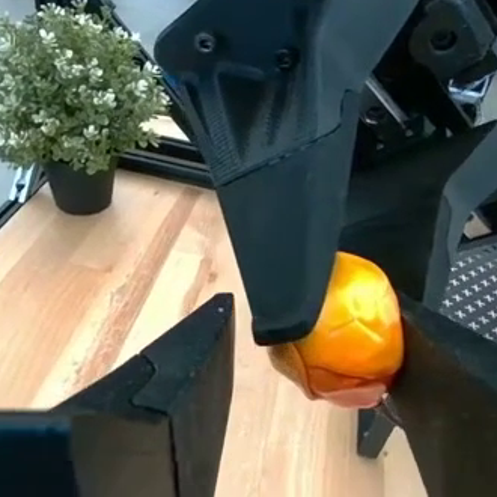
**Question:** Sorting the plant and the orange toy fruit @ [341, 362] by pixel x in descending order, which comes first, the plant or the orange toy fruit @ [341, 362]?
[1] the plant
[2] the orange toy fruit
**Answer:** [2]

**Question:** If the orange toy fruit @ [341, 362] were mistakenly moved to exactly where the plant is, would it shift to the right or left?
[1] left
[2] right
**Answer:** [1]

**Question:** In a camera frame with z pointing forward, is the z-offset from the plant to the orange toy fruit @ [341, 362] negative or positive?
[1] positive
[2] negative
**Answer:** [2]

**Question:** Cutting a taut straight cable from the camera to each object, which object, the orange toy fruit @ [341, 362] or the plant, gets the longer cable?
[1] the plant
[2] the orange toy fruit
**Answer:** [1]

